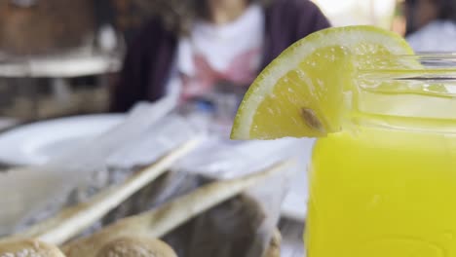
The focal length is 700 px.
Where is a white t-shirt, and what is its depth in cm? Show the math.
Pixel: (218, 55)
Endpoints: (168, 90), (263, 23)
Apparent span = √((263 - 168)² + (90 - 23)²) = 116 px
True span ≈ 23.0 cm
Depth = focal length × true span / apparent span = 700 × 23.0 / 116 = 138.8 cm
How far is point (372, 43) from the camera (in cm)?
41.0
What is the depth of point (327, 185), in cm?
42.6
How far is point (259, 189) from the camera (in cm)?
55.3
